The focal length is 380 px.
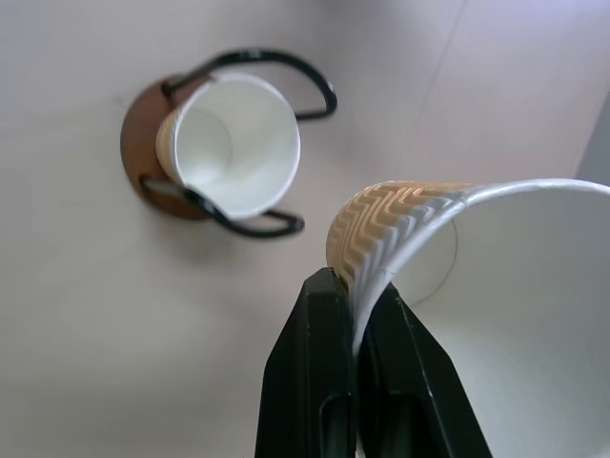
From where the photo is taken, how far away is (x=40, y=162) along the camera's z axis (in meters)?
0.237

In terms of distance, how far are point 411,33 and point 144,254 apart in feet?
1.164

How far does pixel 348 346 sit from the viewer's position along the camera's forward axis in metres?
0.063

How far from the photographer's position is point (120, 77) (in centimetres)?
25.4

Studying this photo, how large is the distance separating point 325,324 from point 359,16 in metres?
0.375

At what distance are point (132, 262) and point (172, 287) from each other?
3.7cm

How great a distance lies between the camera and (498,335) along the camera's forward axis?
12.4 centimetres

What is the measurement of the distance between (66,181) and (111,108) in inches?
2.27

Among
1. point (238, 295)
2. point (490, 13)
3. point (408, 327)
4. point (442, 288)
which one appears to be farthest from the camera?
point (490, 13)

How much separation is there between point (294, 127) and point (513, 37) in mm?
438

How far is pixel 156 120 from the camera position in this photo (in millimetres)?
266

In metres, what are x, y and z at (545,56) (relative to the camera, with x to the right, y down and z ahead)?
(0.375, -0.262, 0.565)

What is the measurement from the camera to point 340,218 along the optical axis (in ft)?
0.356

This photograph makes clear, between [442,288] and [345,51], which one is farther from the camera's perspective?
[345,51]

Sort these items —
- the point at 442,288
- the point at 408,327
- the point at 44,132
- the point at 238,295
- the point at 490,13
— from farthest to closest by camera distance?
the point at 490,13 > the point at 238,295 > the point at 44,132 > the point at 442,288 > the point at 408,327

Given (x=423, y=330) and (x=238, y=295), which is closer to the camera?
(x=423, y=330)

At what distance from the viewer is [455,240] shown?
0.444ft

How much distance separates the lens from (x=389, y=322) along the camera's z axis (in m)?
0.067

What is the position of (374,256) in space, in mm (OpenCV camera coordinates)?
(14, 5, 72)

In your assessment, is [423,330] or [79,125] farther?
[79,125]

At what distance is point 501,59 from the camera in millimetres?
510

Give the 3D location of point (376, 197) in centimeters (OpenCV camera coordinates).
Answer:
(2.0, -0.8, 9.9)
